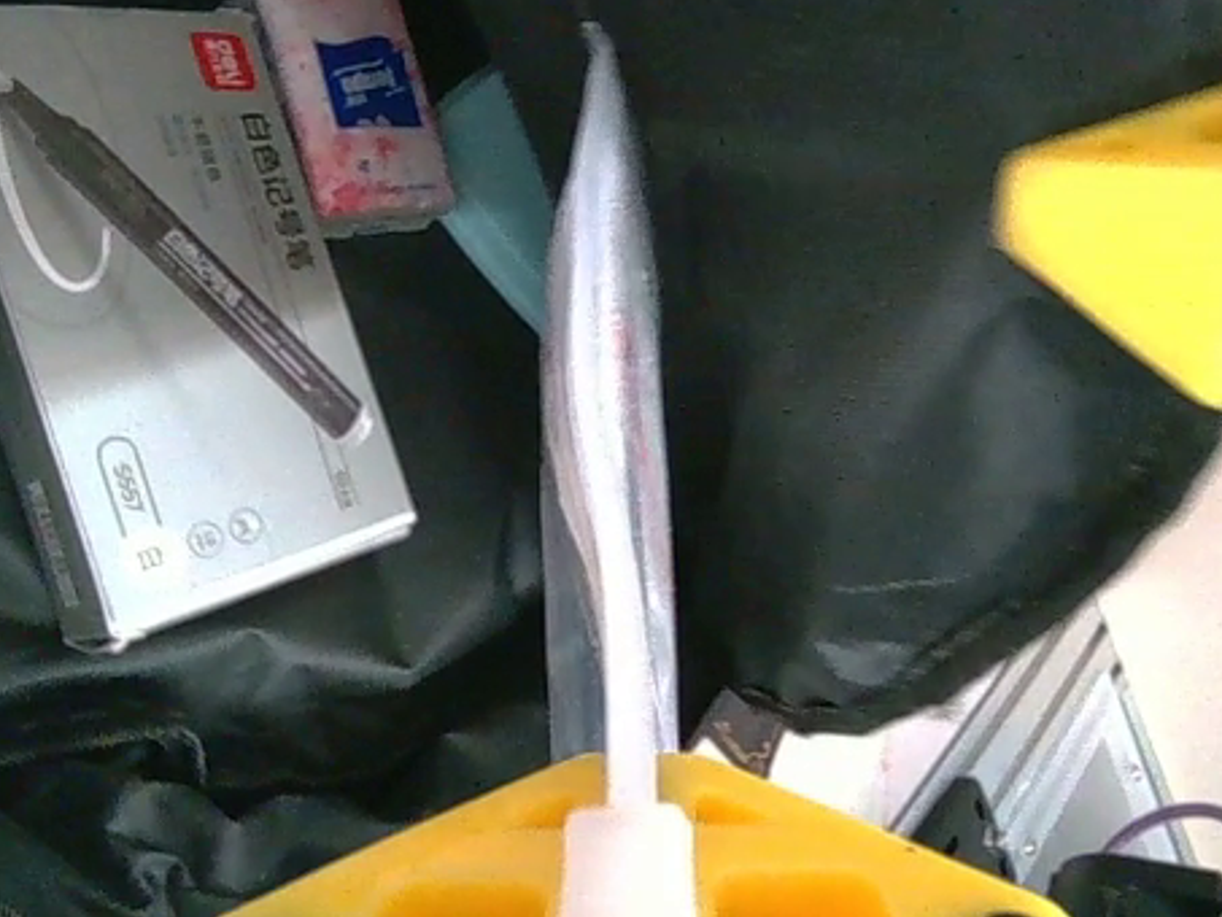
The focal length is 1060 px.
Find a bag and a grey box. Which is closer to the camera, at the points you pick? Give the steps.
Bag: at (346, 697), depth ≈ 29.5 cm
Grey box: at (184, 489), depth ≈ 24.4 cm
Compare the depths: 24.4 < 29.5
Closer to the camera: grey box
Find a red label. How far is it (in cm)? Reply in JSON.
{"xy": [222, 52], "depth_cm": 26.9}
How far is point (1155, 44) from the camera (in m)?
0.141
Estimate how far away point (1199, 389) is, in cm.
13.7
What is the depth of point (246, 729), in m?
0.280
